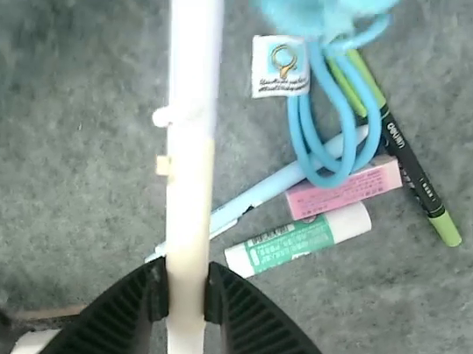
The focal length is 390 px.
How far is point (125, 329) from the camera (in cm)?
9.8
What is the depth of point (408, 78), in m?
0.208
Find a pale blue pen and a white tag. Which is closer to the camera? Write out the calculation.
Pale blue pen: at (225, 218), depth ≈ 23.5 cm
White tag: at (279, 66), depth ≈ 20.5 cm
Depths: 20.5 < 23.5
Answer: white tag
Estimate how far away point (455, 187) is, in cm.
22.8
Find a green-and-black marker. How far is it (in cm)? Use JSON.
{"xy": [396, 144], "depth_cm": 21.6}
